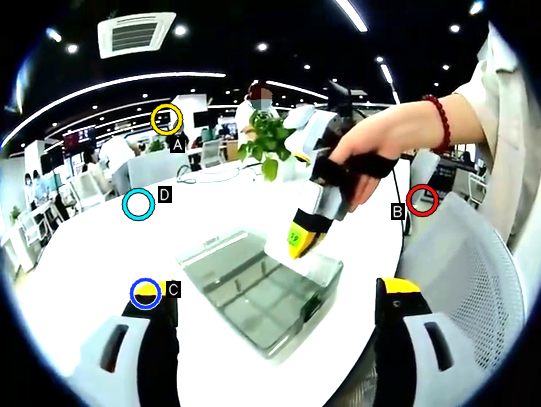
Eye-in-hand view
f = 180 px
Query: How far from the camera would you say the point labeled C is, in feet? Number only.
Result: 0.2
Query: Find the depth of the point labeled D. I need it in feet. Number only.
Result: 2.0
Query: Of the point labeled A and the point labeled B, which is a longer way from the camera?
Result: point labeled A
